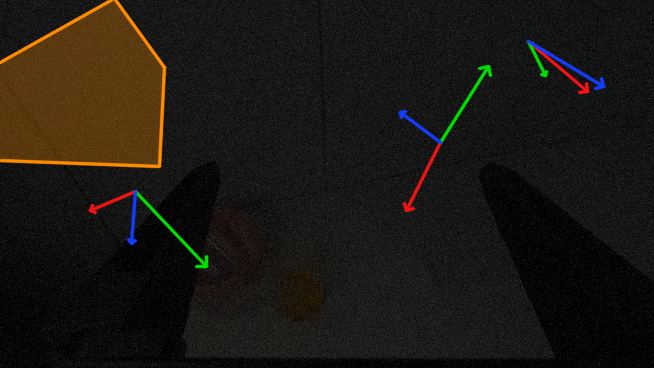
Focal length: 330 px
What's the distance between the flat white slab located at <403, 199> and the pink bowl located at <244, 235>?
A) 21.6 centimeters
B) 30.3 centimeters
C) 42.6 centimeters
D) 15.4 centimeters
B
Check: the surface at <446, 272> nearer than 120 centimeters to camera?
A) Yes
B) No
A
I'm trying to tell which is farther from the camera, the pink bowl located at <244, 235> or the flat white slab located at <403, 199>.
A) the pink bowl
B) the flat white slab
B
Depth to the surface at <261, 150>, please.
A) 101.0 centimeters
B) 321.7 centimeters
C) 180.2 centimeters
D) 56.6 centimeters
D
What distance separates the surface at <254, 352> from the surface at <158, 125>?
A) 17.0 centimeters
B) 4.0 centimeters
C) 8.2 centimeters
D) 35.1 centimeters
D
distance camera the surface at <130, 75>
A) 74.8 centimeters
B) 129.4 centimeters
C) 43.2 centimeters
C
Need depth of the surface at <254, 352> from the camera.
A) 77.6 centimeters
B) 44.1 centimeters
B
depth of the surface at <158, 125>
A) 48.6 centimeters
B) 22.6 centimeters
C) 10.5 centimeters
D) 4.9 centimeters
A
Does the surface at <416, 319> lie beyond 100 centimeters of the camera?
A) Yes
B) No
B
